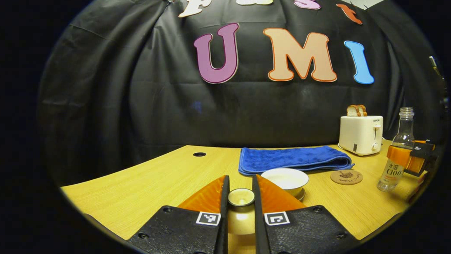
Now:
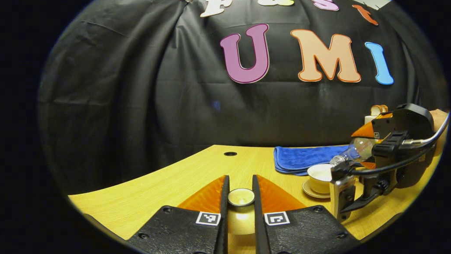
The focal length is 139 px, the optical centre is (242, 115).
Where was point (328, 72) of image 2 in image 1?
[300, 71]
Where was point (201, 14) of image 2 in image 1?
[180, 14]
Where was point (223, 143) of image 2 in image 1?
[195, 144]
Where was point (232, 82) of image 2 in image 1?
[203, 82]
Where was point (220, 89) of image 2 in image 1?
[191, 89]
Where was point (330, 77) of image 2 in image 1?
[303, 76]
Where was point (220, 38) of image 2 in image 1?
[194, 38]
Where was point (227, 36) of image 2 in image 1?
[201, 36]
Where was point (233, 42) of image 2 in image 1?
[205, 42]
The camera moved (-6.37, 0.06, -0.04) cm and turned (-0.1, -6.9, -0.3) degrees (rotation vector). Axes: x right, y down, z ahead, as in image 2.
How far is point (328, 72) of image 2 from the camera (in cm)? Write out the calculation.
Match in image 1: (300, 71)
Lens distortion: too large to triangulate
Depth: about 52.3 cm
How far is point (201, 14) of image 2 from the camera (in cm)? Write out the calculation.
Match in image 1: (180, 14)
Lens distortion: too large to triangulate
Depth: about 70.7 cm
